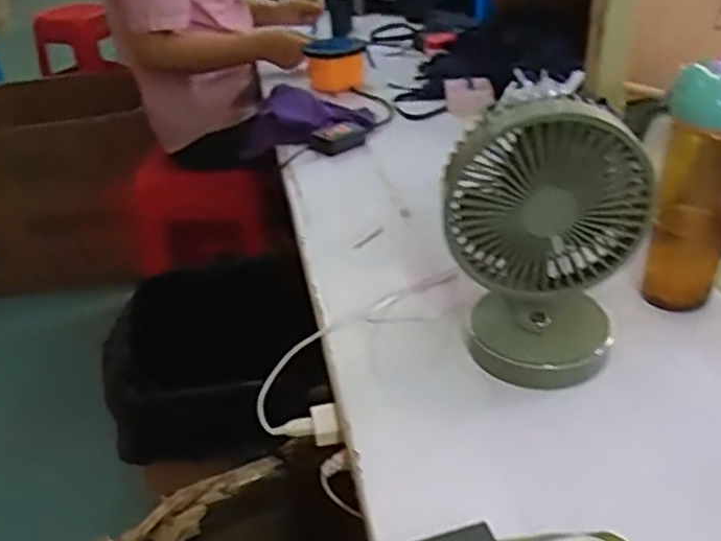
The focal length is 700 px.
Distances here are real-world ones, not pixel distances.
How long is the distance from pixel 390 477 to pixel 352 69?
3.186 feet

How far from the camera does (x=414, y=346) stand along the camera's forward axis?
25.50 inches

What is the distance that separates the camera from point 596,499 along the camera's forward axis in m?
0.528

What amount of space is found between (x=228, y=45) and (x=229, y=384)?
0.753m

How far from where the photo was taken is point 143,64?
4.655ft

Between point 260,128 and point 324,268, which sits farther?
point 260,128

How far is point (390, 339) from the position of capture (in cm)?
66.1

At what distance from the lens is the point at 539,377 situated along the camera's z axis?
0.610m

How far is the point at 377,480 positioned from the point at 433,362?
13.6 cm

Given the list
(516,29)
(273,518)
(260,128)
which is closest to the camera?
(273,518)

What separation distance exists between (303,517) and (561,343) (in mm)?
582

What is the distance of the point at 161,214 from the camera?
1647 mm

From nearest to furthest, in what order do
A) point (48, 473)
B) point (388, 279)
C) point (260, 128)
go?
point (388, 279), point (260, 128), point (48, 473)

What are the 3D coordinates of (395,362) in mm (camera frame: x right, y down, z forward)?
(31, 83, 631)

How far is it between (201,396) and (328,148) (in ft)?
1.397

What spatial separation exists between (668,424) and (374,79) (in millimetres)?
1003

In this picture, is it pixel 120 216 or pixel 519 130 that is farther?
pixel 120 216

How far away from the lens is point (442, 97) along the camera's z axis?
1170 millimetres

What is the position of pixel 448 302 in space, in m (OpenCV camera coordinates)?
(0.089, 0.032, 0.707)

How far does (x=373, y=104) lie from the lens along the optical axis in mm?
1207

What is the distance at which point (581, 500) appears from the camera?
20.73 inches

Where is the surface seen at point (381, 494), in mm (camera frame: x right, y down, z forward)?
(16, 166, 518)

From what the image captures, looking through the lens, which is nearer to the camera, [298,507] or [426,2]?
[298,507]
